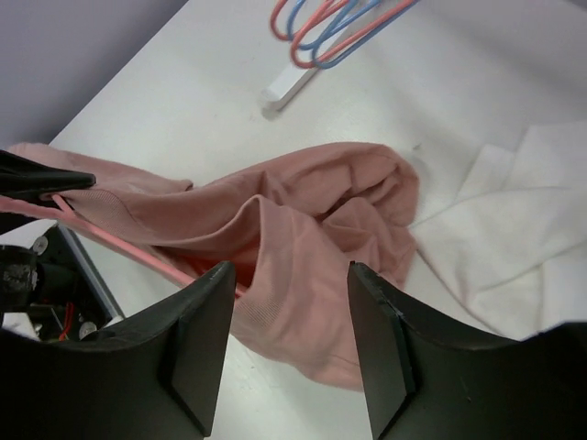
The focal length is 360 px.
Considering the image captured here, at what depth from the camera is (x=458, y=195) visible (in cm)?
41.7

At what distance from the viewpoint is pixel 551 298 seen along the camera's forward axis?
1.144 ft

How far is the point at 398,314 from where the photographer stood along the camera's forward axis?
0.089 meters

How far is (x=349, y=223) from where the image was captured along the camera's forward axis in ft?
1.304

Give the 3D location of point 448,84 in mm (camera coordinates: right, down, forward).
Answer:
(201, -170, 457)

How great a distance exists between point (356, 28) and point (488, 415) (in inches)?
21.19

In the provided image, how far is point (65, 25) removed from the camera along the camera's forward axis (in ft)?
1.836

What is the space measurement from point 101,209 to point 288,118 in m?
0.338

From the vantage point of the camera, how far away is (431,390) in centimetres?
6.2

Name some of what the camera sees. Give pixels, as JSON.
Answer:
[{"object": "t-shirt", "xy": [312, 220]}]

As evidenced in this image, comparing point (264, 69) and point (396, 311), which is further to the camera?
point (264, 69)

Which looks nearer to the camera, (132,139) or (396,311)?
(396,311)

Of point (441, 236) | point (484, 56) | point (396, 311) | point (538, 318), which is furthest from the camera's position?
point (484, 56)

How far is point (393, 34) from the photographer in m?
0.496

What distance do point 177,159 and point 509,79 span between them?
460 mm

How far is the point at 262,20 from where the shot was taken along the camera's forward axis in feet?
1.859

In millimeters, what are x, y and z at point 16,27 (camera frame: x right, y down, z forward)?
(-399, -280, 522)

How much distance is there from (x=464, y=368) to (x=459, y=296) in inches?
15.04
